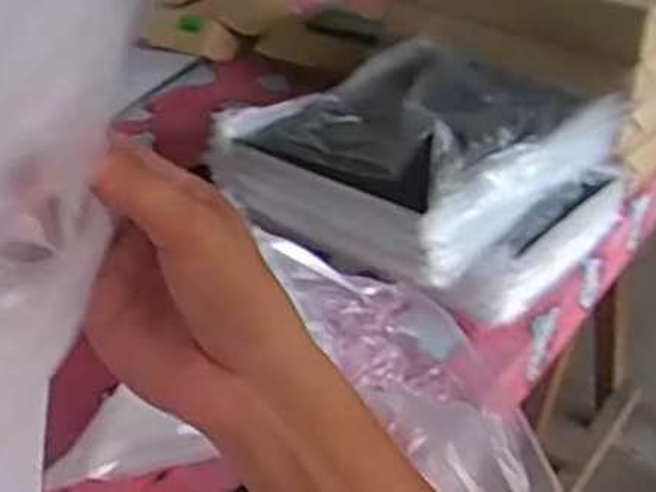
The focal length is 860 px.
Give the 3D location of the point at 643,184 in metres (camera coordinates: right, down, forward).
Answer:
(0.433, -0.084, 1.180)

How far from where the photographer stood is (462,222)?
2.731ft

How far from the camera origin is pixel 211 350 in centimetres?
31.9

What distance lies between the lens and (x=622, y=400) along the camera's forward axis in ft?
6.699

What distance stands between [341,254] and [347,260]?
11mm

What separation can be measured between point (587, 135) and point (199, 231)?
2.605 ft

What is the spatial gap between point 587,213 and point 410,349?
300 mm

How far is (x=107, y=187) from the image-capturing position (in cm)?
31.6

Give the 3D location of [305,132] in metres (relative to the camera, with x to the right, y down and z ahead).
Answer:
(-0.026, -0.129, 0.975)

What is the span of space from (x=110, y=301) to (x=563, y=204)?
72.4 centimetres

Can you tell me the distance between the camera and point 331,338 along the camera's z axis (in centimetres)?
77.4

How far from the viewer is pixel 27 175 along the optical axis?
24.3 centimetres

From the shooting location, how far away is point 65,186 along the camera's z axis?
26.3cm

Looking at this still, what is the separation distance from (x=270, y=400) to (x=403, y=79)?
0.812 meters

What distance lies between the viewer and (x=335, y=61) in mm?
1394

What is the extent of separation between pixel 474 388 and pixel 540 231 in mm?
209

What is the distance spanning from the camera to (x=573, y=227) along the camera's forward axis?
3.226 ft

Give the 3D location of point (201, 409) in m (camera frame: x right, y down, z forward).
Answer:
(-0.048, 0.062, 0.324)

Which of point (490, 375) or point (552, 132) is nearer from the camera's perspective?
point (490, 375)

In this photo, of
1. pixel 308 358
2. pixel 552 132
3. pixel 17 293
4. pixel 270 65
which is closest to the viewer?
pixel 17 293

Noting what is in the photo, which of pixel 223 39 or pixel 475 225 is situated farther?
pixel 223 39

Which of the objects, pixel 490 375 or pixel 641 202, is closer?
pixel 490 375

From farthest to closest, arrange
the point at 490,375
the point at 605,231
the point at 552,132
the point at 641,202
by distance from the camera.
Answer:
the point at 641,202
the point at 605,231
the point at 552,132
the point at 490,375
